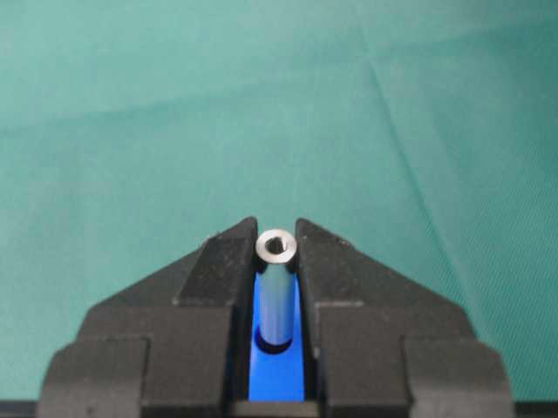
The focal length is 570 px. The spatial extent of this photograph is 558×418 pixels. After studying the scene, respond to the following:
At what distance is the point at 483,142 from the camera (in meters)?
0.286

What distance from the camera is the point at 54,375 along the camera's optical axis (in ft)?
0.255

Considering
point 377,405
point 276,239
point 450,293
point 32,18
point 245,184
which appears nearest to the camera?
point 377,405

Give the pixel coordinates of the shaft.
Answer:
[277,292]

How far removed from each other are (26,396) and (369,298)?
19.2 centimetres

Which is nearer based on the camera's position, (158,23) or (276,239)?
(276,239)

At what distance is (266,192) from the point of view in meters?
0.280

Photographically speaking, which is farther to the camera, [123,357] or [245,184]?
[245,184]

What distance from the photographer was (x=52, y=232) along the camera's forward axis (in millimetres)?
277

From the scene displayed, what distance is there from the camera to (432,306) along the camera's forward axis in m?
0.095

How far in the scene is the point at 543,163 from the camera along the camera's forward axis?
0.277m

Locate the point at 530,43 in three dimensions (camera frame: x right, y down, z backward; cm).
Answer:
(14.4, -9.8, -32.0)

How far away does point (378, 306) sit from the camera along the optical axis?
96mm

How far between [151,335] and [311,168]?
0.681 feet

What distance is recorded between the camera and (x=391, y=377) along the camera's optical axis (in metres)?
0.078

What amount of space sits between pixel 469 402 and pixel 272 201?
204 millimetres

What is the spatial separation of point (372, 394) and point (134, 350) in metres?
0.034

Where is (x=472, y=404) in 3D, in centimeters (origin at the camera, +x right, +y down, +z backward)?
(2.7, 2.6, -7.7)
